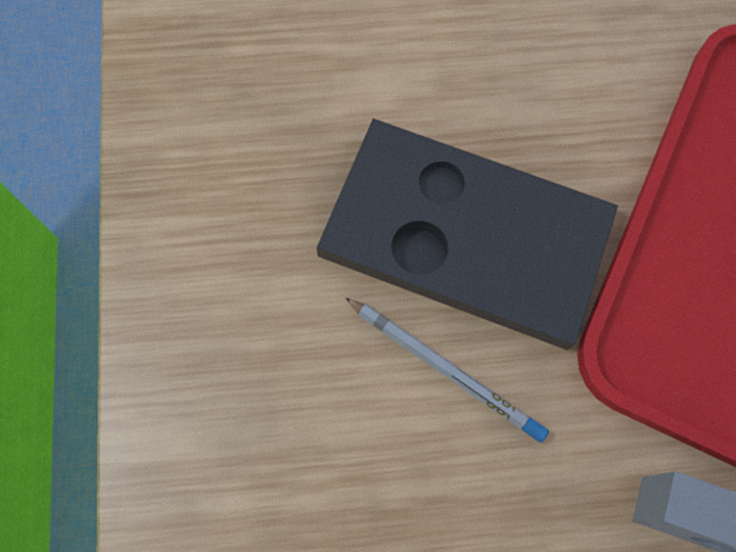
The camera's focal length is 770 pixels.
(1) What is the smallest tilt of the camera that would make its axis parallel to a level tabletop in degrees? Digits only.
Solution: 72
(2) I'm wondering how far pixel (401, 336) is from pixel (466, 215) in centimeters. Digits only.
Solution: 8.3
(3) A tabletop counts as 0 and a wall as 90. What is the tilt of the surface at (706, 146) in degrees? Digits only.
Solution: 0
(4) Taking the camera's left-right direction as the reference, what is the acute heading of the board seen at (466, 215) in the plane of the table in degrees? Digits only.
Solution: 21
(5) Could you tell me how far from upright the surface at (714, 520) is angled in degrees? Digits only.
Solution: 90
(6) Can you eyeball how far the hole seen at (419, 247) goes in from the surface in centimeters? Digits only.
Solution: 1.4
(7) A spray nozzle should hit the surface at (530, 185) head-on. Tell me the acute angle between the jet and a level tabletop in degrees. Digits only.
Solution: 90
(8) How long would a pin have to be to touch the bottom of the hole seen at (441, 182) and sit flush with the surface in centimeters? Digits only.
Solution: 0.8
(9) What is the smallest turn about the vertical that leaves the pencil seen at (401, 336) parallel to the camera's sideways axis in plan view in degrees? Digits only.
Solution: 36
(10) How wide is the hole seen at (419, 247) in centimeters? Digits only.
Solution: 3.3
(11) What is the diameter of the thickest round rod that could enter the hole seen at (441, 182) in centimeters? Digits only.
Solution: 2.8
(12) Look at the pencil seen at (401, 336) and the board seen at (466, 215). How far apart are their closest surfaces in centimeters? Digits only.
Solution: 1.8
